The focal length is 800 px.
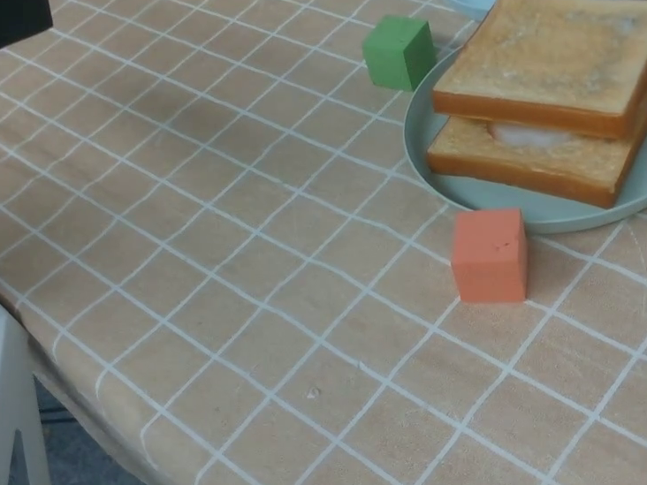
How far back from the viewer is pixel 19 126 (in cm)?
67.6

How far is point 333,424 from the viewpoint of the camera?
0.402 metres

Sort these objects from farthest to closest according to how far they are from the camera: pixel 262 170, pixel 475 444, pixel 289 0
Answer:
pixel 289 0, pixel 262 170, pixel 475 444

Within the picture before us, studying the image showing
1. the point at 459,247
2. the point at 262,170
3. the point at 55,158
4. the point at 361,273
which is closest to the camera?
the point at 459,247

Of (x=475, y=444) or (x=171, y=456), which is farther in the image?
(x=171, y=456)

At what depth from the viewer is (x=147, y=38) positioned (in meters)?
0.715

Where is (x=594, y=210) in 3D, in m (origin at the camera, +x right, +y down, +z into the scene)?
(0.152, -0.018, 0.441)

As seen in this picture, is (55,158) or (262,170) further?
(55,158)

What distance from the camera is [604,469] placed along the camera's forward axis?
0.345 metres

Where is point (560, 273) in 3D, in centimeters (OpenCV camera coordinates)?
(12.7, 1.6, 42.2)

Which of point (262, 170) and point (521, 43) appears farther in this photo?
point (262, 170)

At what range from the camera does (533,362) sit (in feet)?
1.282

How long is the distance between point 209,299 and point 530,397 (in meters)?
0.203

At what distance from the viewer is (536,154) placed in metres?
0.463

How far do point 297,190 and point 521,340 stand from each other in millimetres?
193

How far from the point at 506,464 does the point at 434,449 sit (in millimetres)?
35

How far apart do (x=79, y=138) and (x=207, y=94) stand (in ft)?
0.341

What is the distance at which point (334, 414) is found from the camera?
0.406 m

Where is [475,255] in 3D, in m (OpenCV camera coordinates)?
(0.078, 0.007, 0.404)

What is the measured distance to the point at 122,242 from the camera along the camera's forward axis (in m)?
0.544

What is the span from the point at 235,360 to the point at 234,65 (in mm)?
287

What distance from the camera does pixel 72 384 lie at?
49.7 cm

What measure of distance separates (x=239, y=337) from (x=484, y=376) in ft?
0.475
